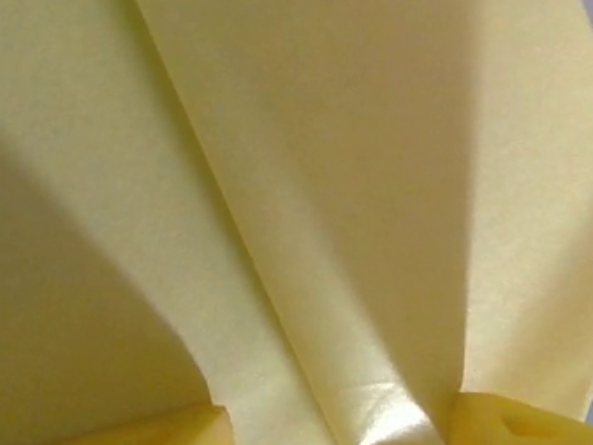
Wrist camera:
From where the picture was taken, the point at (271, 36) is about three inches away.
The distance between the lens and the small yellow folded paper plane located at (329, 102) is three inches.
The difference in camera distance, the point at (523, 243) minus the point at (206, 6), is two inches.
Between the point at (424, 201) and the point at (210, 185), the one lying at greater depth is the point at (424, 201).
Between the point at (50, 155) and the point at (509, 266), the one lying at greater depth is the point at (509, 266).
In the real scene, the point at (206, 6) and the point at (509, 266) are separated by three inches, point to point.
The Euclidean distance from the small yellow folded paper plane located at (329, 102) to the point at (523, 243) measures two inches.
